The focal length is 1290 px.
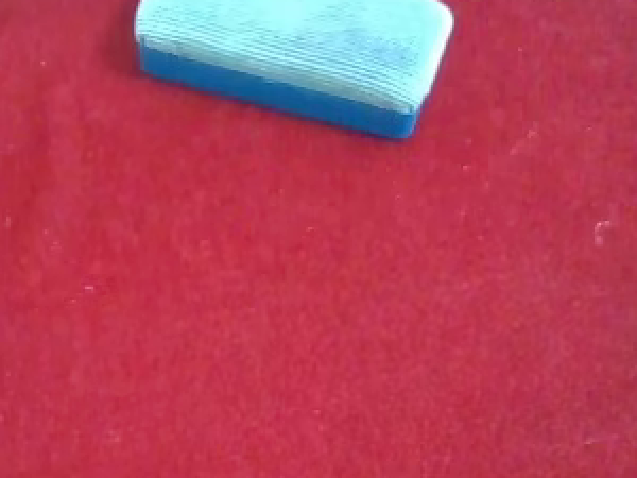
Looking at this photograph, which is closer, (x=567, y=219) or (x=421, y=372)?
(x=421, y=372)

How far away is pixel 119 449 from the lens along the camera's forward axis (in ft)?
1.30

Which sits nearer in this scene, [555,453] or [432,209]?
[555,453]

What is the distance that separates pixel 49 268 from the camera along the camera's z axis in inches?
17.18

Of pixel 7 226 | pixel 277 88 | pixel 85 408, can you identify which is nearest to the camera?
pixel 85 408

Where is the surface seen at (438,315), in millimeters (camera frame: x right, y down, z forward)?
(40, 26, 439)

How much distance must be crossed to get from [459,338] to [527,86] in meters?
0.12

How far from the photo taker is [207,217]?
1.497ft

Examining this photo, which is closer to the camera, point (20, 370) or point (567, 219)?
point (20, 370)

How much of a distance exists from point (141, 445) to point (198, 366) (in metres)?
0.03

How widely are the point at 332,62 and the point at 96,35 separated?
0.10 meters

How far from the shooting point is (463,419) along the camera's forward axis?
414 millimetres

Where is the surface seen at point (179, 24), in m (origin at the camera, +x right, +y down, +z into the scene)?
(-0.051, -0.079, 0.481)

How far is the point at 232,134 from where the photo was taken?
0.48m

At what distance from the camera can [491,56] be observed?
517 mm

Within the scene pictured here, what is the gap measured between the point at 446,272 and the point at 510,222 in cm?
3.3

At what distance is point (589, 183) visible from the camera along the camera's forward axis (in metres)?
0.48

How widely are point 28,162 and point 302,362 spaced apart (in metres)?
0.13

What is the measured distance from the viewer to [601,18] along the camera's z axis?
0.54 metres

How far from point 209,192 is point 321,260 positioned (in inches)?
1.92

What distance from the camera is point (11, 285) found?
431mm

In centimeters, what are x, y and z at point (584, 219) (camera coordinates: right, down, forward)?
(9.3, -0.6, 47.1)

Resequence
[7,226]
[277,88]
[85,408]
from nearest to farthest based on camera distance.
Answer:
[85,408]
[7,226]
[277,88]
